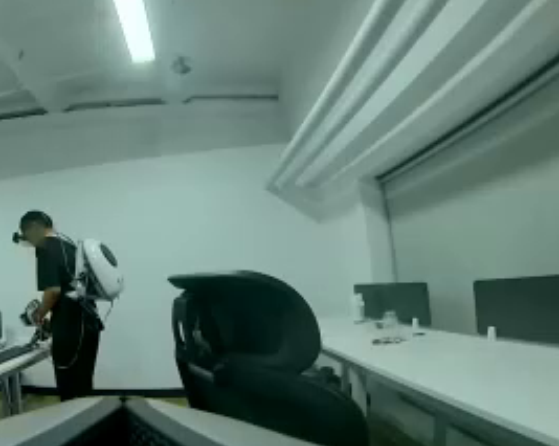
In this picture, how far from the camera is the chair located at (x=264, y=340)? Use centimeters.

48.7 centimeters

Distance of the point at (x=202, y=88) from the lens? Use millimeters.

3454 millimeters

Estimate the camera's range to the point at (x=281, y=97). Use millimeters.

3672 millimeters

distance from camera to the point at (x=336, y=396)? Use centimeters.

37.4 centimeters

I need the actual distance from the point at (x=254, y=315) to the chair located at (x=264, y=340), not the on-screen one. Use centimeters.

4.2 centimeters

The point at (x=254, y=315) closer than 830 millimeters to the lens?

yes

